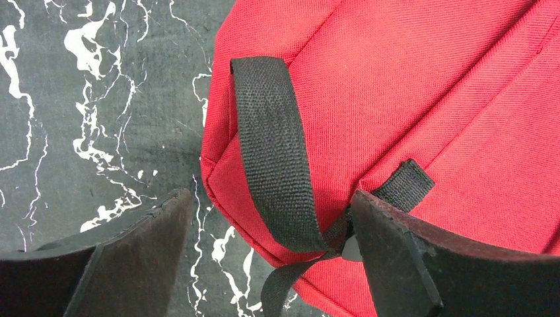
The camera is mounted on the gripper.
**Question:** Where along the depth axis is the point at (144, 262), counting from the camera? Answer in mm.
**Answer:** Roughly 96 mm

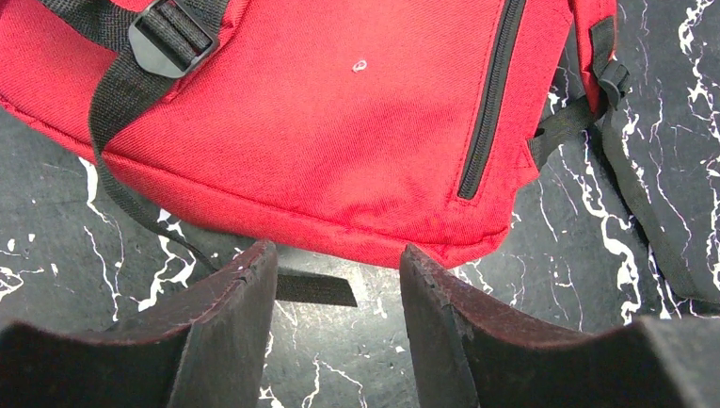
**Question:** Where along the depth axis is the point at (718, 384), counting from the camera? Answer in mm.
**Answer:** Roughly 31 mm

